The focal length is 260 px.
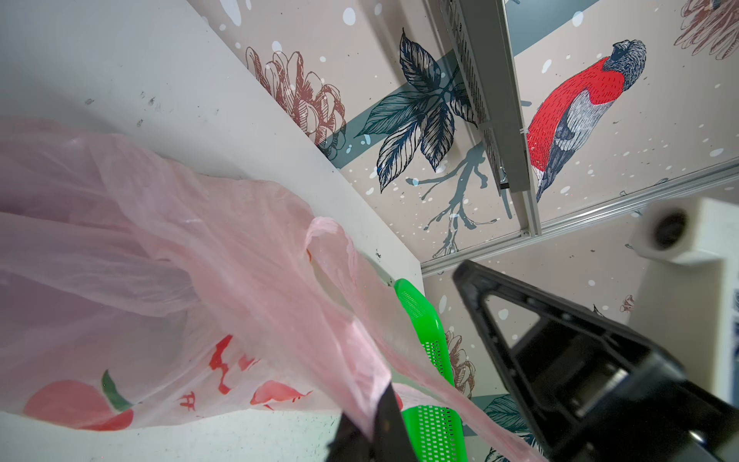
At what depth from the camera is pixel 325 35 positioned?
0.474m

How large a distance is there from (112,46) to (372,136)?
455 millimetres

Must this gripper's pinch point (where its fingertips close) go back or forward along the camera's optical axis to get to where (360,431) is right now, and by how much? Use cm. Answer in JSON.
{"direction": "back", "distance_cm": 3.0}

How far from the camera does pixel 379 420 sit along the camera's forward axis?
0.067m

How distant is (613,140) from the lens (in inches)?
25.92

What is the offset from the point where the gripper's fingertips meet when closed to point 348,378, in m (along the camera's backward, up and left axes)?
(0.011, 0.005, 0.006)

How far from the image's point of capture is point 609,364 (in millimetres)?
115

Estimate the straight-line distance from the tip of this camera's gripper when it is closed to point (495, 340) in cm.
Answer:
8.1

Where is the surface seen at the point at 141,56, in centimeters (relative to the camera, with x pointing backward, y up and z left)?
(-31.6, 19.3, 27.7)

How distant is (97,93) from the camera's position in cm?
26.2

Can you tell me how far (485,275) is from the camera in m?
0.141

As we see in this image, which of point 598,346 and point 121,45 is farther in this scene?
point 121,45

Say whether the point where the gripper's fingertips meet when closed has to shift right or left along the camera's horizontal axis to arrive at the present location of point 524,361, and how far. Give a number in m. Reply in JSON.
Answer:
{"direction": "right", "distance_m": 0.082}

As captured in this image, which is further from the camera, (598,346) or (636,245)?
(636,245)

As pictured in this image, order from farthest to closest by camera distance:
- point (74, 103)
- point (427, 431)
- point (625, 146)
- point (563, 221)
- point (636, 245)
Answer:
point (563, 221), point (625, 146), point (427, 431), point (74, 103), point (636, 245)

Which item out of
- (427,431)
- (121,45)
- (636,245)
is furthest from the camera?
(427,431)

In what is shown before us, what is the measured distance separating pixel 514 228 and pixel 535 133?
365 mm

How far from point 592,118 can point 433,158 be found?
37.3 cm

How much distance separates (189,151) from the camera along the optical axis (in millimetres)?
328

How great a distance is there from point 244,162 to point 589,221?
984mm

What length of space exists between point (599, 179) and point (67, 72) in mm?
1077

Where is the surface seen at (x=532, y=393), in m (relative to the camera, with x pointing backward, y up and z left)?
(-0.127, -0.077, -0.081)

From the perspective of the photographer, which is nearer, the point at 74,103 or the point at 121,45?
the point at 74,103

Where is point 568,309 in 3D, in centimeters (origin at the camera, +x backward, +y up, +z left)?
(-12.6, -3.8, -9.7)

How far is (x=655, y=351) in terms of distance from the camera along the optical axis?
4.25 inches

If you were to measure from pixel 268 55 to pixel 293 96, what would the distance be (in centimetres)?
8.0

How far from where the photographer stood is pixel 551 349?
0.133 metres
